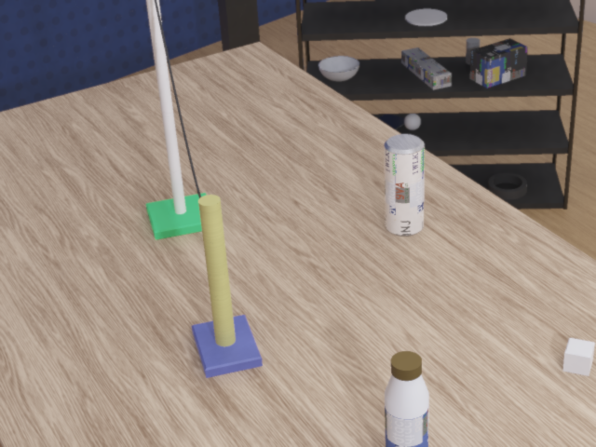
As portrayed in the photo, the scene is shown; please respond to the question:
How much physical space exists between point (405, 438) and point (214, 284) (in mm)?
294

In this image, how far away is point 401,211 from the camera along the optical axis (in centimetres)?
145.6

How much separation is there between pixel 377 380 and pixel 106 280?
41.1cm

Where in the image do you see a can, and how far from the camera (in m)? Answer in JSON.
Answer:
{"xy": [404, 184], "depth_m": 1.434}

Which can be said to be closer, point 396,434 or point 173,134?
point 396,434

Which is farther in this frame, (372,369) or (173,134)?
(173,134)

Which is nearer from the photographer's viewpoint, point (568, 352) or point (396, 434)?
point (396, 434)

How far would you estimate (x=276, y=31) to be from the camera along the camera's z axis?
3.900 m

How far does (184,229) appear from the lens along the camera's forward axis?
151.1 cm

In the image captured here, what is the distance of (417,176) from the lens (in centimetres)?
143.3

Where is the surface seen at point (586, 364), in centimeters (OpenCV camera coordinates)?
(32.1, 15.7, 120.6)

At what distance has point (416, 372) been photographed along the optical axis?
103.5 cm

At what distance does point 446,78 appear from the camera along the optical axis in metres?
2.624

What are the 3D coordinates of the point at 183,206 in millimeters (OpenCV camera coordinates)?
(-162, -24, 1534)

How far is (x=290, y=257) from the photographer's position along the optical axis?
1.454 metres

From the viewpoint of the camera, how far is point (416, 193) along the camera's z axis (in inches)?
56.92

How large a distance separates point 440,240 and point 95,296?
18.30 inches

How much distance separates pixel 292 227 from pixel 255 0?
5.309 feet
